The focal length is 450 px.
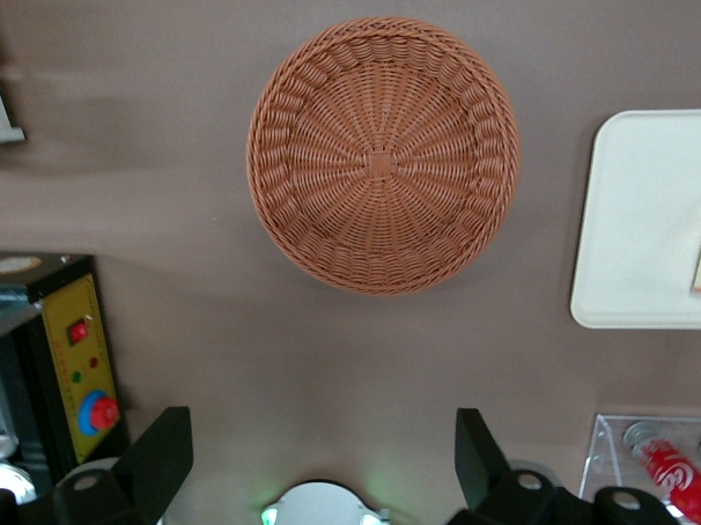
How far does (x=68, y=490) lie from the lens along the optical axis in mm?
101

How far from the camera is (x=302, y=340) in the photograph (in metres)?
0.618

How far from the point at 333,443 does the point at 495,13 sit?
598mm

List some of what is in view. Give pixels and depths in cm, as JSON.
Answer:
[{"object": "empty basket", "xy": [384, 154], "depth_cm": 52.2}, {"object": "tray", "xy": [634, 219], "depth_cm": 53.3}]

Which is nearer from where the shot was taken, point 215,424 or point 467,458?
point 467,458

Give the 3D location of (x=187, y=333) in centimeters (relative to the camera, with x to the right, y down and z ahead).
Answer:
(-22.6, 10.0, 62.8)

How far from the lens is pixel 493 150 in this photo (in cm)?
48.9

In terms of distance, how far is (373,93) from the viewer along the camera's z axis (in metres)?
0.504

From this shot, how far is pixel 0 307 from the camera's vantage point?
0.489 meters

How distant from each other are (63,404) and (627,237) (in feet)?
2.356

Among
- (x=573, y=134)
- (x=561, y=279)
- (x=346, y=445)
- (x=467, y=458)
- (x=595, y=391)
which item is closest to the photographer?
(x=467, y=458)

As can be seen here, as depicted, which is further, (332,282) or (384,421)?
(384,421)

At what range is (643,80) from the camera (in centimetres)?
48.8

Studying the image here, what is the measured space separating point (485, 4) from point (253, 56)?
0.849 feet

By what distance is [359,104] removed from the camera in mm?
508

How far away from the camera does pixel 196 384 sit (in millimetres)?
653

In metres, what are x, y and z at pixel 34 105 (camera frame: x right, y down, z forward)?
(-0.379, -0.188, 0.547)

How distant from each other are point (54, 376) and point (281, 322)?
0.897 feet
